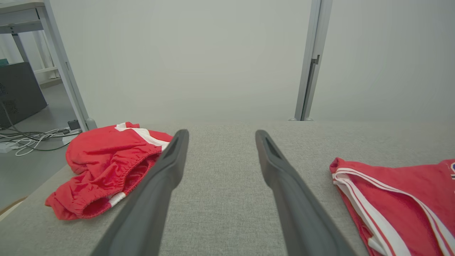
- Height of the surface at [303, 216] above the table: 149 mm
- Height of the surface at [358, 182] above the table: 26 mm
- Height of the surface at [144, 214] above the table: 150 mm
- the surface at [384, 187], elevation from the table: 27 mm
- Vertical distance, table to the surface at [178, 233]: 0 mm
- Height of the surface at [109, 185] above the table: 18 mm
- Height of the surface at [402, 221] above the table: 19 mm
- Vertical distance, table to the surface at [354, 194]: 26 mm
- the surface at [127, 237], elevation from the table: 150 mm
